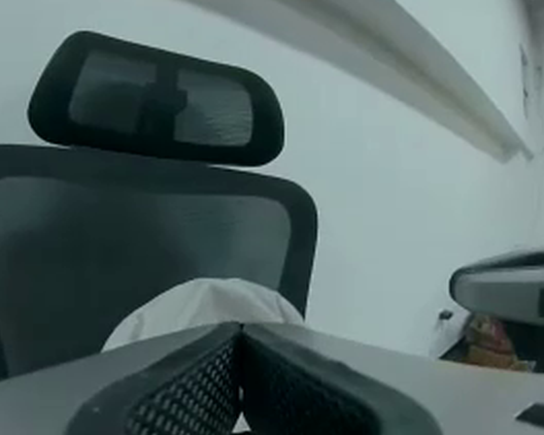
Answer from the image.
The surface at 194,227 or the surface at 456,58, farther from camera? surface at 456,58
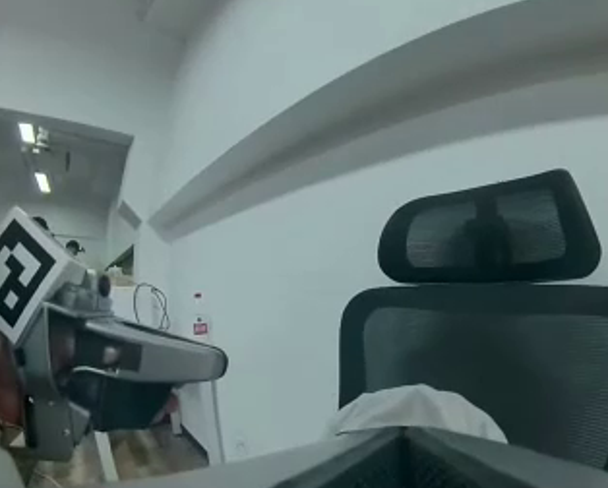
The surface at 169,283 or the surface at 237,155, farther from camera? surface at 169,283
